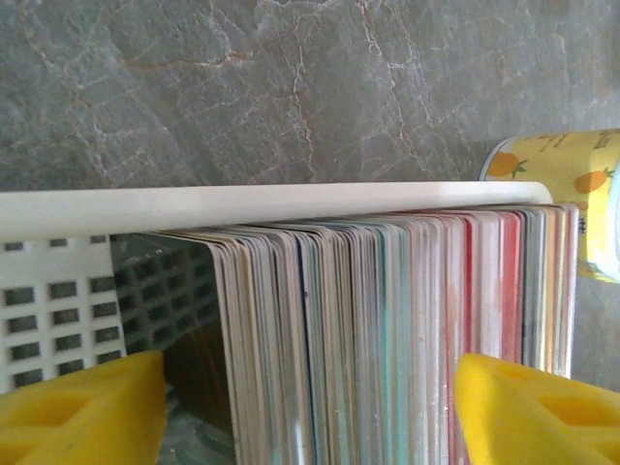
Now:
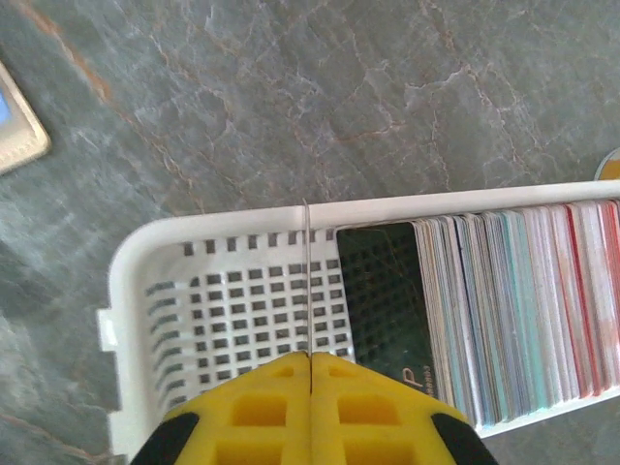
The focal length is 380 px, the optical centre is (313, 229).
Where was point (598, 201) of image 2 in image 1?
[501, 212]
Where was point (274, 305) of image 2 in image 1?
out of view
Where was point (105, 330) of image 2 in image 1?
out of view
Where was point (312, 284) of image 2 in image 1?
[58, 321]
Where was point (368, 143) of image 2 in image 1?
[185, 81]
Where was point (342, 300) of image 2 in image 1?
[118, 345]
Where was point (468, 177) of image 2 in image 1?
[340, 155]
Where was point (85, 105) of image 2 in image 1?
out of view
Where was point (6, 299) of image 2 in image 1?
out of view
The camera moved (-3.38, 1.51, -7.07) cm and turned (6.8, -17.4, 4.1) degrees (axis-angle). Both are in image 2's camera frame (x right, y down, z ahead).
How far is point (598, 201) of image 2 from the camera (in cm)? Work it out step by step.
Same point in image 1: (501, 212)
Lens distortion: small
With the camera's turn undone = (501, 212) rotated by (-6.8, 17.4, -4.1) degrees = (676, 237)
Disparity in x = 676 - 598 = 78 px
Pixels from centre = 676 - 313 = 363 px
Depth = (focal length × move right - pixels from centre × move ahead) / disparity = (380 × (-3.38) - 363 × (-7.07)) / 78 = (-1284.4 - (-2566.41)) / 78 = 1282.01 / 78 = 16.4 cm
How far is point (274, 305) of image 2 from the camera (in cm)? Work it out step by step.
Same point in image 1: out of view, so can't triangulate
Depth by eye ≈ 18.2 cm
